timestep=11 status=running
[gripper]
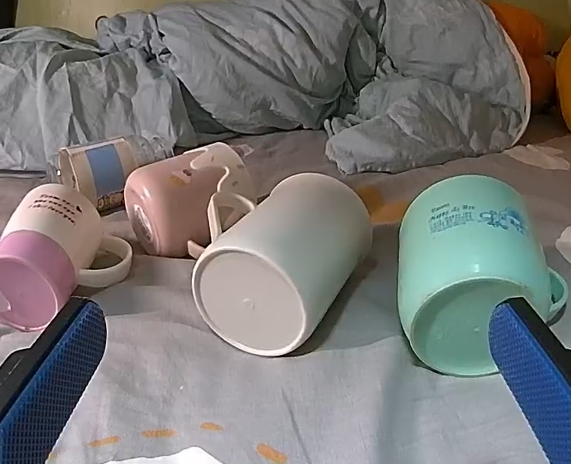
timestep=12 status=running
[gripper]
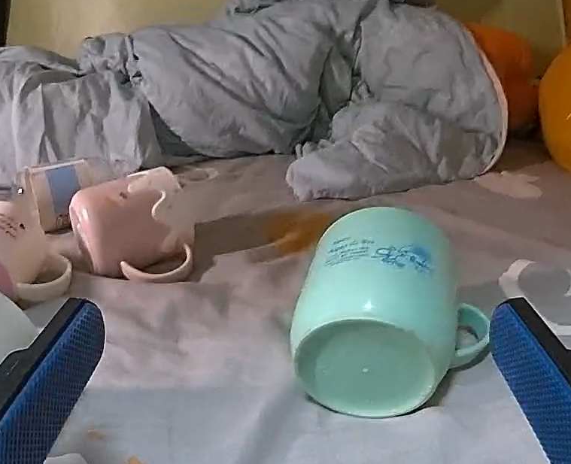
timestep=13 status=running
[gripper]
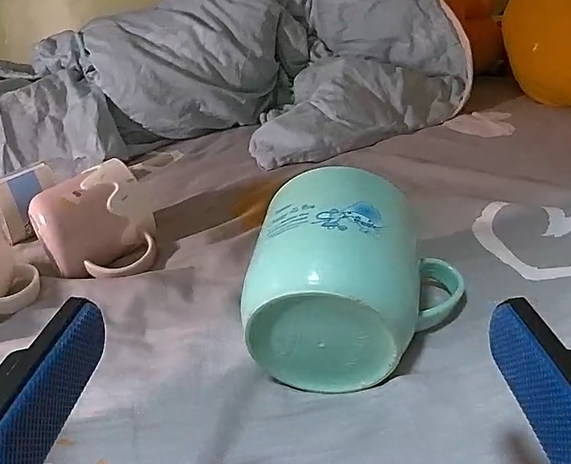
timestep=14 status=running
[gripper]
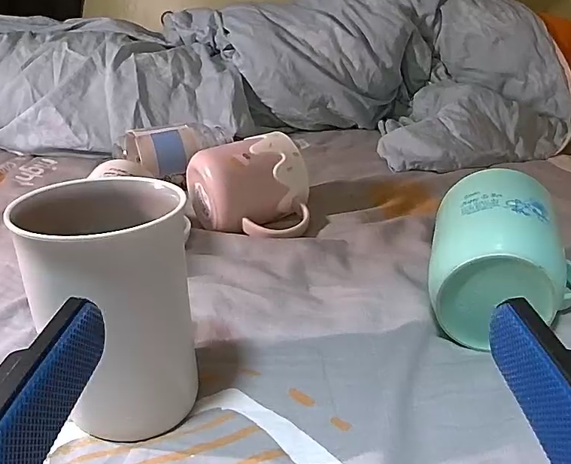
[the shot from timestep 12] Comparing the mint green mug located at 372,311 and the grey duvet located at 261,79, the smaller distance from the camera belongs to the mint green mug.
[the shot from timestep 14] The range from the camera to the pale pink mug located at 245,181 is 15 inches.
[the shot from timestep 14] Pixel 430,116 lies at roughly 26 inches from the camera.
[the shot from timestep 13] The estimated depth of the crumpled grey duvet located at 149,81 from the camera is 25 inches.
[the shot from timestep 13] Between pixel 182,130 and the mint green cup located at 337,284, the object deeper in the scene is pixel 182,130.
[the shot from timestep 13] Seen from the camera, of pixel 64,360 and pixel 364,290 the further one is pixel 364,290.
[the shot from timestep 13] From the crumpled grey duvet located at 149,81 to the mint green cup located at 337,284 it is 22 inches.
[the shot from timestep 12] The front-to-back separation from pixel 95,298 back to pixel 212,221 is 6 inches.
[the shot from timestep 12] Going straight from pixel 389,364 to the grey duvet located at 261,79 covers 23 inches.
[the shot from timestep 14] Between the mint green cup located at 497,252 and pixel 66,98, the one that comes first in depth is the mint green cup located at 497,252.
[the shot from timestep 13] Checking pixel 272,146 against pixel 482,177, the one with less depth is pixel 482,177.
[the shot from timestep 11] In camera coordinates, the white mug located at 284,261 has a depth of 9 inches.
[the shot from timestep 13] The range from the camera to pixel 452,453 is 6 inches.
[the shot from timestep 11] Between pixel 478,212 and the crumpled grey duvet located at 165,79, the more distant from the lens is the crumpled grey duvet located at 165,79.
